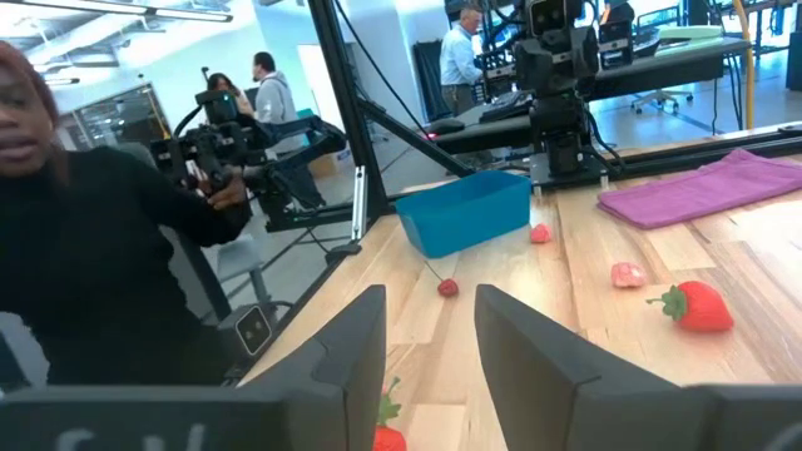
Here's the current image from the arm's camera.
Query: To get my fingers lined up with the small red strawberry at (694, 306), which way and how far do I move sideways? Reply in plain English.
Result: Around 22.4 centimetres right.
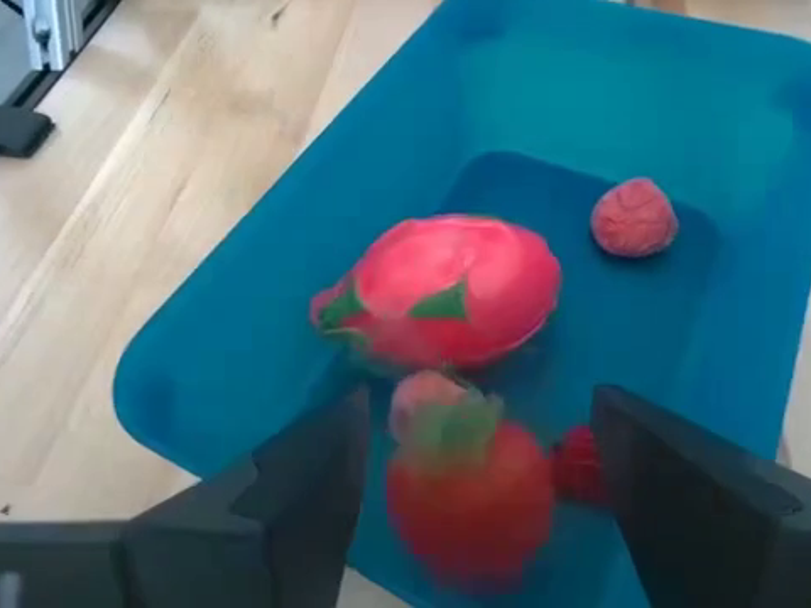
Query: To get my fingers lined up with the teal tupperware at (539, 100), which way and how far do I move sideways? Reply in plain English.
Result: Around 3.1 centimetres right.
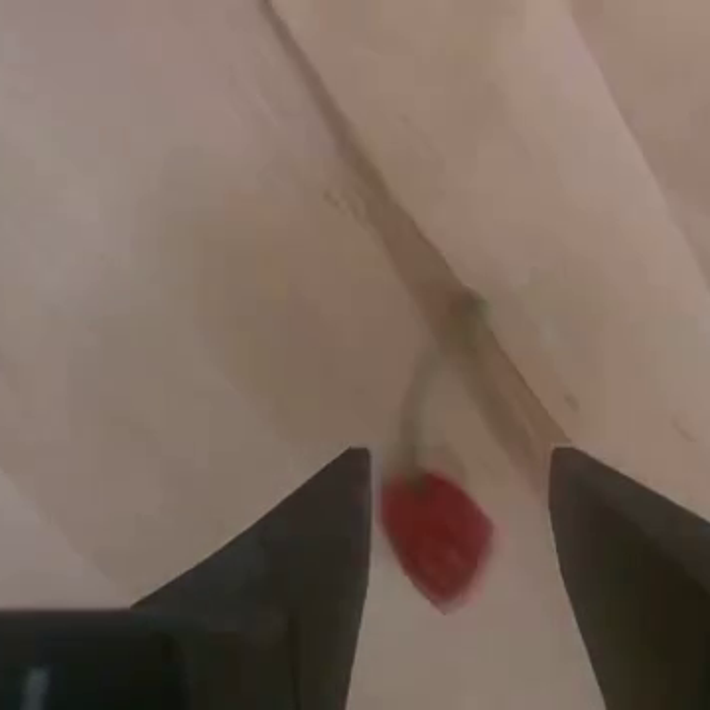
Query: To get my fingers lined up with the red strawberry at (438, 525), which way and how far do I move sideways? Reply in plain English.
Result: Around 0.4 centimetres left.
